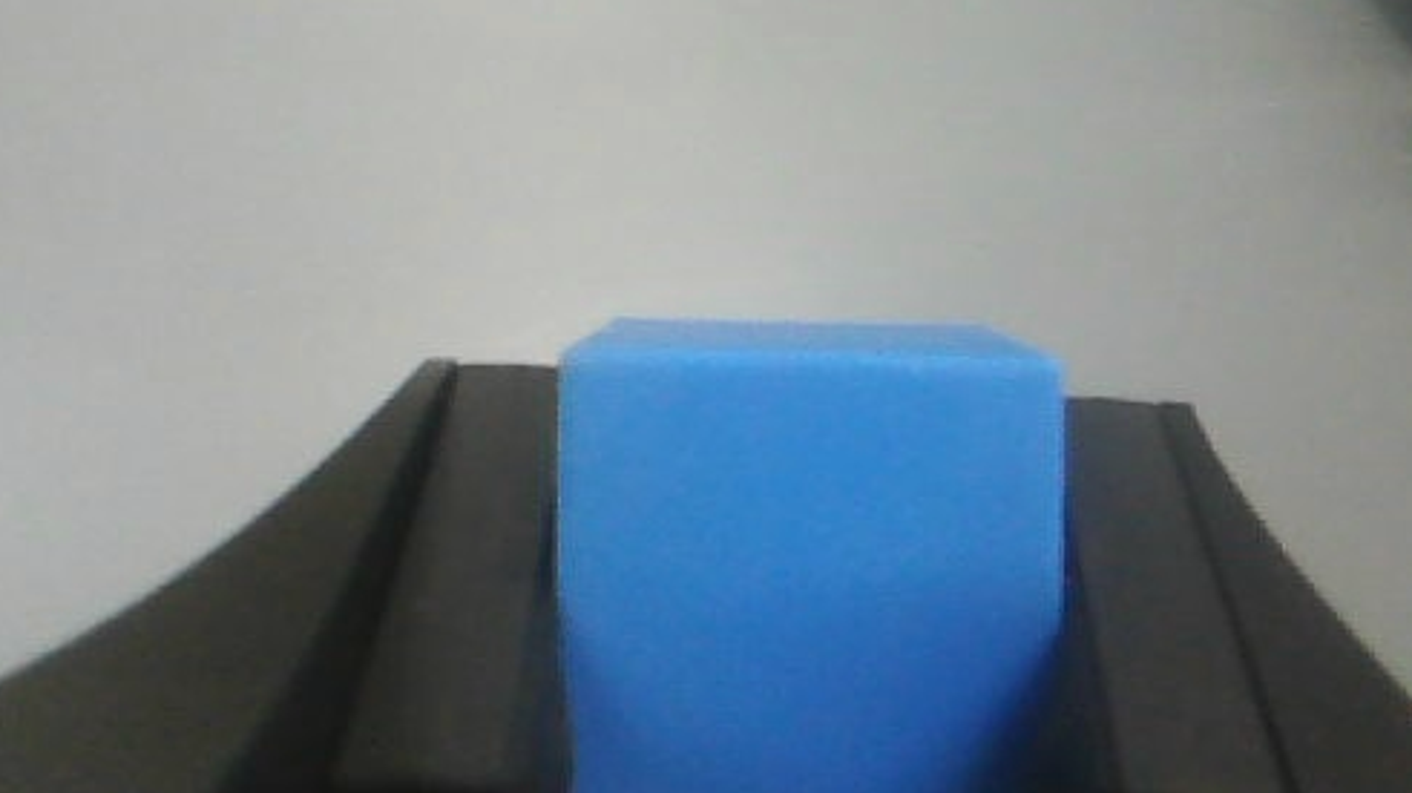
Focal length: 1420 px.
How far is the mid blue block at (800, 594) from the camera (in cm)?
9.7
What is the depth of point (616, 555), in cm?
9.6
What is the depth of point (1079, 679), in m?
0.091
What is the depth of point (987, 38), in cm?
169.6
